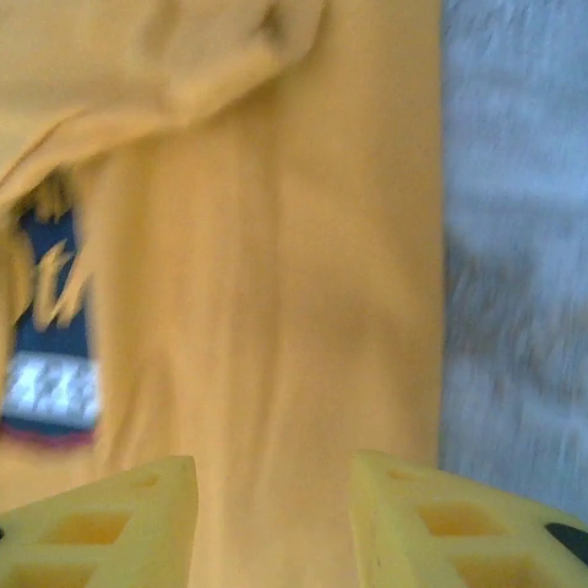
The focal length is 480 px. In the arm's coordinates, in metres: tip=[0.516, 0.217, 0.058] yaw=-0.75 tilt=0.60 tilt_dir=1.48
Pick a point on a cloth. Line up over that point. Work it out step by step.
Cloth: pixel (245, 146)
Going straight down, the gripper lands at: (325, 428)
Offset right in the image ≈ -0.019 m
Offset up in the image ≈ 0.076 m
Image right, in the arm's axes = (cos(yaw), sin(yaw)) = (cos(-0.75), sin(-0.75)) = (0.732, -0.682)
Image up, in the arm's axes = (-sin(yaw), cos(yaw)) = (0.682, 0.732)
Move = offset right × image right + offset up × image up = -0.019 × (0.732, -0.682) + 0.076 × (0.682, 0.732) = (0.038, 0.069) m
New position = tip + move = (0.516, 0.217) + (0.038, 0.069) = (0.554, 0.286) m
Distance to move = √(0.038² + 0.069²) = 0.079 m
Already lined up (within 0.02 m)? 0.079 ≥ 0.02, so no
